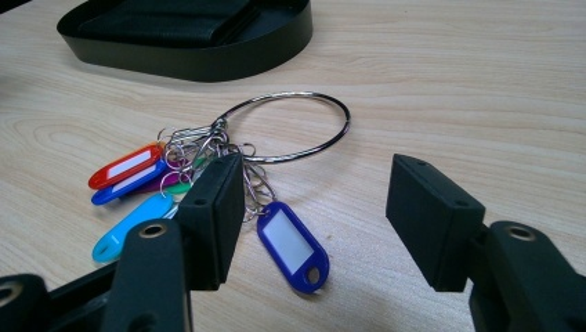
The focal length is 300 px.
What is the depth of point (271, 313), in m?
0.125
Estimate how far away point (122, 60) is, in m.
0.282
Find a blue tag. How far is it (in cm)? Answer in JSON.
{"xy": [296, 251], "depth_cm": 13.3}
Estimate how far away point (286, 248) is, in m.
0.136
